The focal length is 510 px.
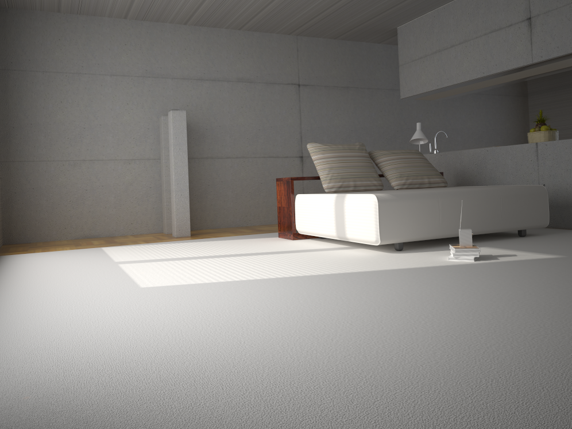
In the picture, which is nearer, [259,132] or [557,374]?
[557,374]

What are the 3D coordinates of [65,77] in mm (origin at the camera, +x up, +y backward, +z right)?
(1890, -6891, -3052)

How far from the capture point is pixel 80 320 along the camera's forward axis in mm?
2577

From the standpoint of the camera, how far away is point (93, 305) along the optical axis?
289 cm

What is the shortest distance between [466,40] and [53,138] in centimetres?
584

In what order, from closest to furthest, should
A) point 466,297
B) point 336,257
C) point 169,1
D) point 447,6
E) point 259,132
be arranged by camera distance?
point 466,297, point 336,257, point 169,1, point 447,6, point 259,132

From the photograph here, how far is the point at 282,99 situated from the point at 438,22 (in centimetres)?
268

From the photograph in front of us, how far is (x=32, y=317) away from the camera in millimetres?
2677

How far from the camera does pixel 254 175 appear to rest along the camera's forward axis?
320 inches

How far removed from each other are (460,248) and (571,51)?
3201 mm

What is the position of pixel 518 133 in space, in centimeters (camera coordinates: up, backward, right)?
(171, -1064, 490)

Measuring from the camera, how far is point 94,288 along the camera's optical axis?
339 centimetres

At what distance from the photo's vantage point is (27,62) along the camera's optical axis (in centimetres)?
668

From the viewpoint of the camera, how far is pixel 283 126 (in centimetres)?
832

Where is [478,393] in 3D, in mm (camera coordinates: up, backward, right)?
(-520, -1534, 563)

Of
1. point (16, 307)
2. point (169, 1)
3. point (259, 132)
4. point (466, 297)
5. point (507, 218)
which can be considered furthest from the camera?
point (259, 132)

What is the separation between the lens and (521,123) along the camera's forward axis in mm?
10673

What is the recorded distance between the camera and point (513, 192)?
5.05 m

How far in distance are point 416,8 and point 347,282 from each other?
216 inches

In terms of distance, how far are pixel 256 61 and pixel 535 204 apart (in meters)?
4.81

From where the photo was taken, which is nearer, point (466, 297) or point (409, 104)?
point (466, 297)

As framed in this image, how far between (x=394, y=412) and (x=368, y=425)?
10 centimetres
